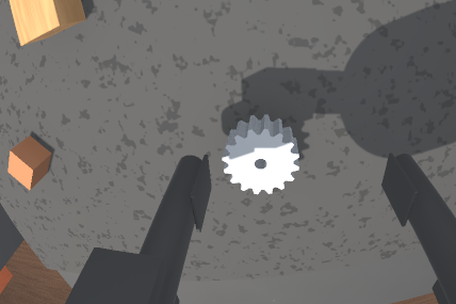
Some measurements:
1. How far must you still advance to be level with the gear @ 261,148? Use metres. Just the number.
0.020
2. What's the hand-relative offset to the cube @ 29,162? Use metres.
left 0.179, down 0.017 and forward 0.020
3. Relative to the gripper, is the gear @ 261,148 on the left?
Yes
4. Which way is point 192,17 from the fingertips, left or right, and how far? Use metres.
left 0.054
